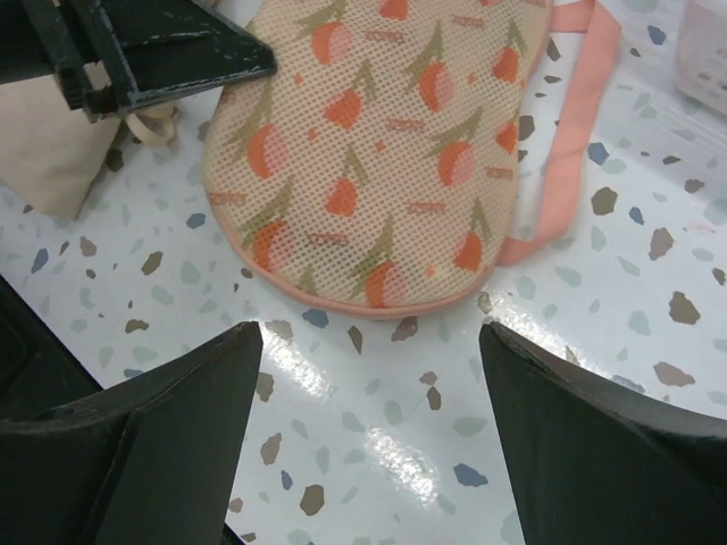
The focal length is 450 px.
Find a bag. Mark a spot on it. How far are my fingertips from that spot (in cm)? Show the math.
Where the fingertips would meet: at (368, 333), depth ≈ 14.9 cm
Bag: at (359, 170), depth ≈ 24.4 cm
Forward = object depth − fingertip depth = 24.4 − 14.9 = 9.5 cm
Right of the fingertips ≈ -0.6 cm
Down from the fingertips ≈ -7.7 cm
Distance = √(forward² + right² + down²) = √(9.5² + (-0.6)² + (-7.7)²) = 12.2 cm
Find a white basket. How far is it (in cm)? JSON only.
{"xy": [700, 78], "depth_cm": 26.8}
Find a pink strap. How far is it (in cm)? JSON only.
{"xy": [596, 61], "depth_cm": 29.2}
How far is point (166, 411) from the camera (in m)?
0.083
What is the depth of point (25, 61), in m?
0.178
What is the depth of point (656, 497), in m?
0.059
